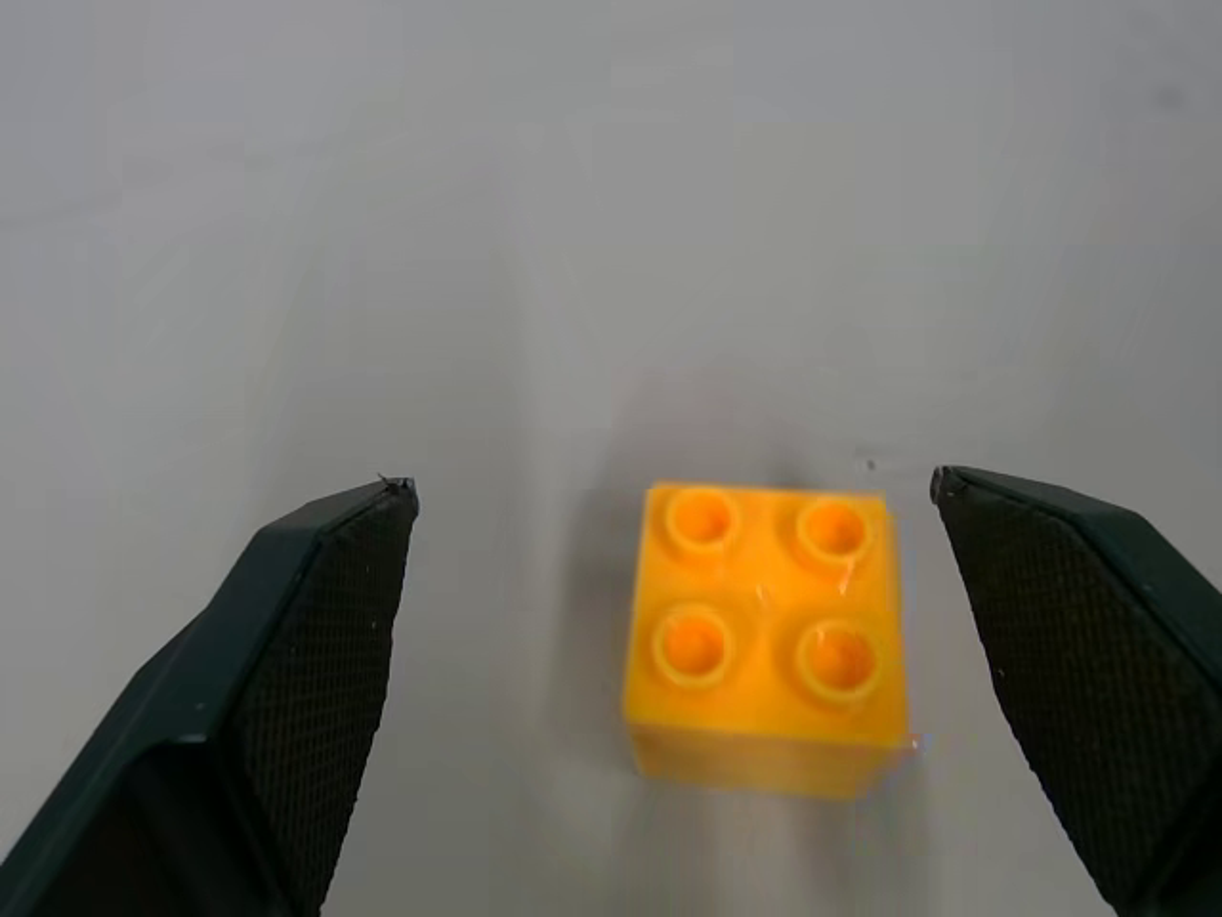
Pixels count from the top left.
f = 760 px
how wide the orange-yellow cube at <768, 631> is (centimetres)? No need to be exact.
It's about 3 cm across.

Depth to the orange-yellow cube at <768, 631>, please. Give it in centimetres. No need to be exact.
The depth is 10 cm.

